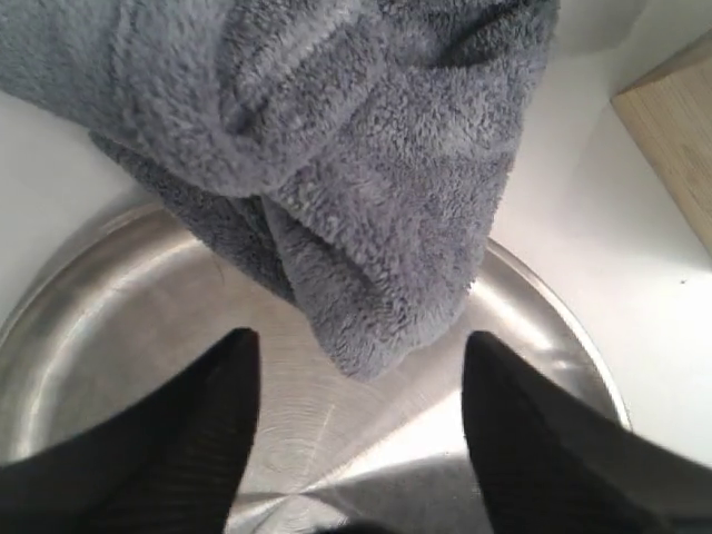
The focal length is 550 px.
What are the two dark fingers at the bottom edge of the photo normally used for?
Gripping and picking up objects
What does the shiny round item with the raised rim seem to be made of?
Metal
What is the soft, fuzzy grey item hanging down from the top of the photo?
It is a grey towel or cloth.
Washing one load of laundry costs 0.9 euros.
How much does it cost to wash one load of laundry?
0.9 euros
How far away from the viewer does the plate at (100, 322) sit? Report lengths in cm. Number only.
21.9
